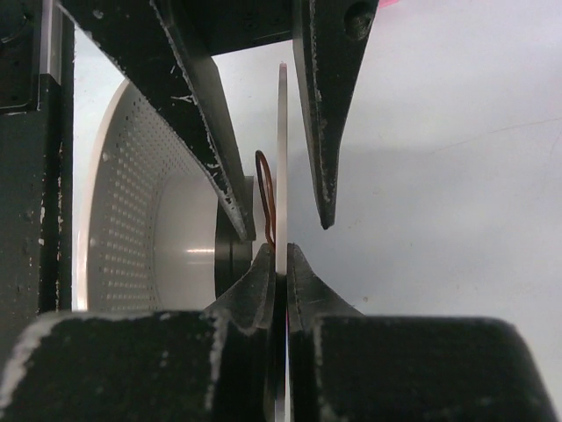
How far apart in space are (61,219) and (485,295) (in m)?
0.392

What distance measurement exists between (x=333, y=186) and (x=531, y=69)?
404 millimetres

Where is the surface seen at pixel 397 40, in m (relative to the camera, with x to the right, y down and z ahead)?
(0.129, -0.189, 0.390)

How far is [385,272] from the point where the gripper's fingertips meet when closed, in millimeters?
187

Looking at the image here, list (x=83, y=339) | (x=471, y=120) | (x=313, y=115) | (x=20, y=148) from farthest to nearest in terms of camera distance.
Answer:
1. (x=471, y=120)
2. (x=20, y=148)
3. (x=313, y=115)
4. (x=83, y=339)

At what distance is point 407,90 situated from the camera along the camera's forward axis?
1.214ft

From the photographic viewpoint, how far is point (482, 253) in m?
0.319

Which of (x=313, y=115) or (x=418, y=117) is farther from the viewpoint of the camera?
(x=418, y=117)

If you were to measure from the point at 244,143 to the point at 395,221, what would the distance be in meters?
0.163

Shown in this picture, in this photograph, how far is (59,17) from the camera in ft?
1.227

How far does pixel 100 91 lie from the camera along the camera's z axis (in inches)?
13.69

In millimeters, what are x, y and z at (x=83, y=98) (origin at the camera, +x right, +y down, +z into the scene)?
(-203, -110, 344)

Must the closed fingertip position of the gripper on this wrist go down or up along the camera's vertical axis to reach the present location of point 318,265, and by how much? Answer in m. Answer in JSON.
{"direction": "down", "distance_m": 0.035}

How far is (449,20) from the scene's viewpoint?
0.406 m

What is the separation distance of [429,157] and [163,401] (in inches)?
14.19

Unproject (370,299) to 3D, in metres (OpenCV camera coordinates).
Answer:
(0.075, 0.081, 0.299)

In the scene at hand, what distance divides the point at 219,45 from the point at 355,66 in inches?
2.65

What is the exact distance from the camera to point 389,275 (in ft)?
1.007

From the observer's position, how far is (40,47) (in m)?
0.351

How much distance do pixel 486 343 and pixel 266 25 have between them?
134 mm

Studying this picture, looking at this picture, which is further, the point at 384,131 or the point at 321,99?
the point at 384,131

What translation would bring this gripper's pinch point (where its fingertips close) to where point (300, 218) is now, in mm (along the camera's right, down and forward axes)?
(16, -7, 169)

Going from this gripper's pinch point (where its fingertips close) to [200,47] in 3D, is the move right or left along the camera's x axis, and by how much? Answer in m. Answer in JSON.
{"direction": "left", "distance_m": 0.028}

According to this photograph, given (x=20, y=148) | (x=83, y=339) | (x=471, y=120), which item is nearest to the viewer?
(x=83, y=339)

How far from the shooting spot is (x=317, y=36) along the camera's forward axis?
0.089m

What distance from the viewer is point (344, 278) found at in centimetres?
30.4
